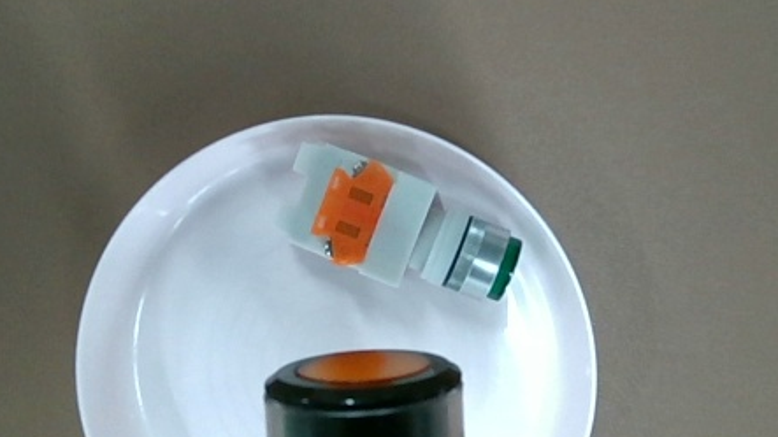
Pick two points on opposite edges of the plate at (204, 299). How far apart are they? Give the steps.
Actual span ≈ 18.2 cm
Edge pixels: (77, 345), (585, 305)
Apparent span = sqrt((585 - 77)^2 + (345 - 305)^2) = 510 px
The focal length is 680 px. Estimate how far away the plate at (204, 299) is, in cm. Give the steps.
Distance from the camera = focal length * actual span / apparent span = 680 * 18.2 / 510 = 24.3 cm
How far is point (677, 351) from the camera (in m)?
0.253
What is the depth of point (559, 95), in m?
0.249
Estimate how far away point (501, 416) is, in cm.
25.5
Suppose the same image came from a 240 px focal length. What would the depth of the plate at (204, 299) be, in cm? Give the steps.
Distance from the camera = focal length * actual span / apparent span = 240 * 18.2 / 510 = 8.6 cm
